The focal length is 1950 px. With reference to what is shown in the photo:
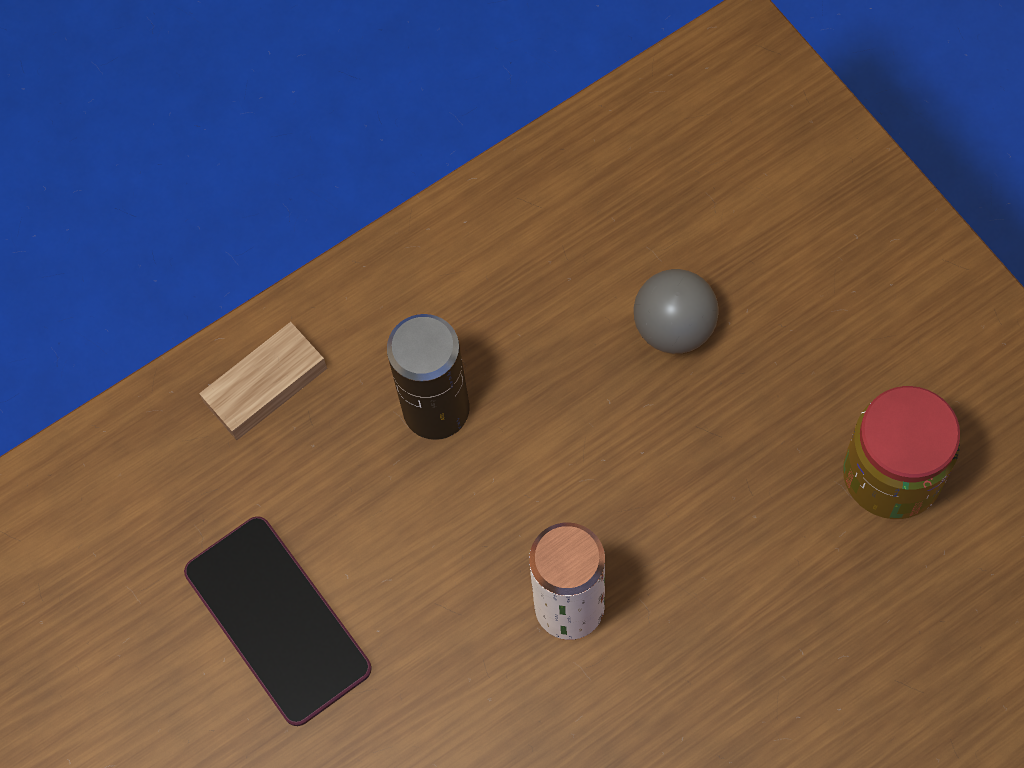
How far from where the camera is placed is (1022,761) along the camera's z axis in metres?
1.424

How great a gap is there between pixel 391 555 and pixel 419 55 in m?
1.009

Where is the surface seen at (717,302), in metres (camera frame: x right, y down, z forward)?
(0.161, -0.064, 1.526)

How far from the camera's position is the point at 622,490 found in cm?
151.3

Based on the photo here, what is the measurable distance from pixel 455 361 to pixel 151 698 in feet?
1.137

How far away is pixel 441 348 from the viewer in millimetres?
1418

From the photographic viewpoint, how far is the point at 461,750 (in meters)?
1.444

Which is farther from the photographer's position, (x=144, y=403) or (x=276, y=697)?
(x=144, y=403)

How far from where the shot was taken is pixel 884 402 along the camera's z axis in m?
1.427

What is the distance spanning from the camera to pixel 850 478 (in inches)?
58.26

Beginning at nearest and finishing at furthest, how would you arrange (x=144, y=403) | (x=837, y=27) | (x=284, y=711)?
(x=284, y=711), (x=144, y=403), (x=837, y=27)

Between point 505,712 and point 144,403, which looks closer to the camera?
point 505,712

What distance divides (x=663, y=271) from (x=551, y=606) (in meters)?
0.296

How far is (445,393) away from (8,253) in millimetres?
1008

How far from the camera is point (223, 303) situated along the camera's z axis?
7.375ft

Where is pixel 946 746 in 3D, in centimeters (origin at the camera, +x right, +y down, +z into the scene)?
(31.9, 26.7, 143.0)

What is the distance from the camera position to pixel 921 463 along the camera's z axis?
1.409 metres
